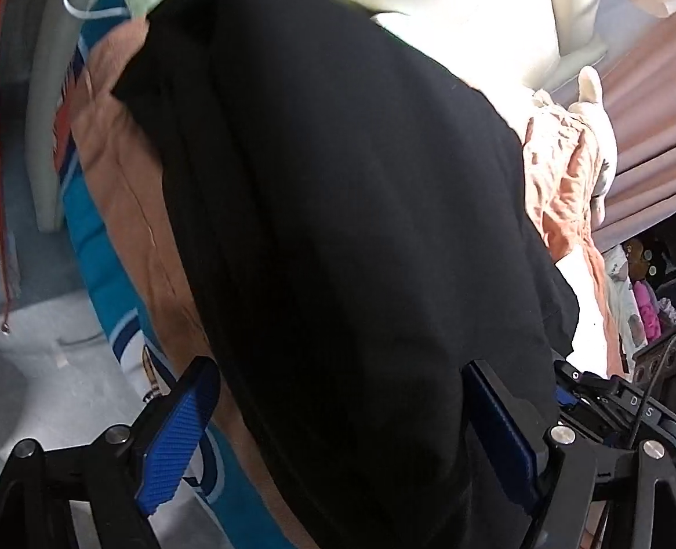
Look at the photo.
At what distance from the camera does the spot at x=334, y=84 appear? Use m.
0.091
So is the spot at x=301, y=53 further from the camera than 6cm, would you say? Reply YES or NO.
YES
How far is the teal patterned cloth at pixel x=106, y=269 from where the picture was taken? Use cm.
23.2
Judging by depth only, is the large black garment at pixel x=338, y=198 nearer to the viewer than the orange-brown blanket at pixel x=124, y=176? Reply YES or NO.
YES
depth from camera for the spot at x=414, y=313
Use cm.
9.2
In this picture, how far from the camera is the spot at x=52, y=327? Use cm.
38.4
